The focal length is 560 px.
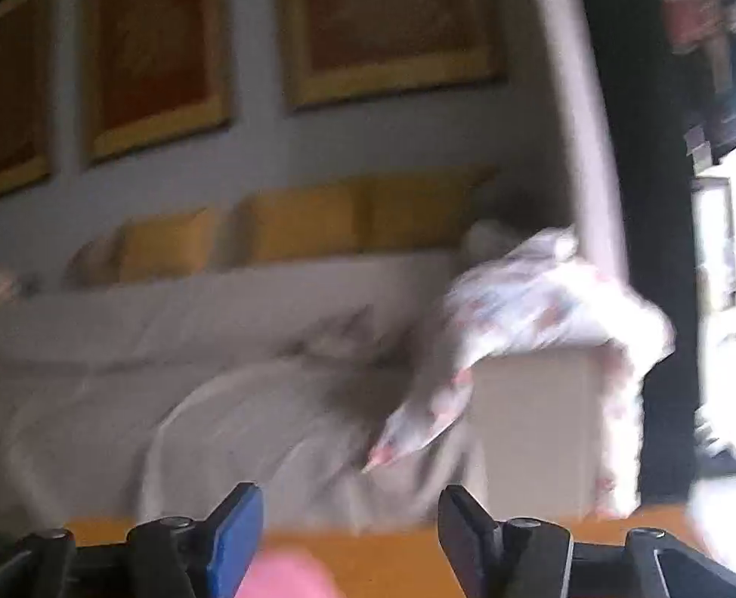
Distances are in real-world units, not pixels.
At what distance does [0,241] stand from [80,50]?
3.051ft

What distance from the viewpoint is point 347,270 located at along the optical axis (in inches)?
63.00

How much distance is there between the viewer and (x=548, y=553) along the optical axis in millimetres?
85

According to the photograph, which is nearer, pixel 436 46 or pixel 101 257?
pixel 436 46

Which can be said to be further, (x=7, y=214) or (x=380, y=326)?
(x=7, y=214)

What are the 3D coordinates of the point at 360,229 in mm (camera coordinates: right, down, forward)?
(-21, -209, 1693)

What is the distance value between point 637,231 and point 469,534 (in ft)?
4.16

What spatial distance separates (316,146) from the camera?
5.900 feet

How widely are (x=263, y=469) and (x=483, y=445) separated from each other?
395mm

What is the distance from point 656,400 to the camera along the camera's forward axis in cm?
127.4

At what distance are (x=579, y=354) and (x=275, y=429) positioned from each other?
1.801 ft

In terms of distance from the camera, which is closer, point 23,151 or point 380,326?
point 380,326

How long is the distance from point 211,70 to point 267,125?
0.32 meters

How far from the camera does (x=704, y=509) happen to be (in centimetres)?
128.5

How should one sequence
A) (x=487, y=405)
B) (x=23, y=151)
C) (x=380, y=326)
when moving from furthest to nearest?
(x=23, y=151)
(x=380, y=326)
(x=487, y=405)

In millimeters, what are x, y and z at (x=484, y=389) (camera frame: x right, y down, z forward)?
(183, 139, 863)

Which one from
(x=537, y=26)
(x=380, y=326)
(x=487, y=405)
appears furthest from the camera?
(x=380, y=326)

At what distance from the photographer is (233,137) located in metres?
1.87

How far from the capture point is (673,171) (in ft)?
3.97

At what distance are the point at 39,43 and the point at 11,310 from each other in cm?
122.2

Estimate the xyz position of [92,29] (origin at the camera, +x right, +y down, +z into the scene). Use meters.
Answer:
(-1.125, -1.166, 1.984)

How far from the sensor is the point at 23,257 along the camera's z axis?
7.054 feet

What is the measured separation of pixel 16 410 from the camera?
4.254 ft
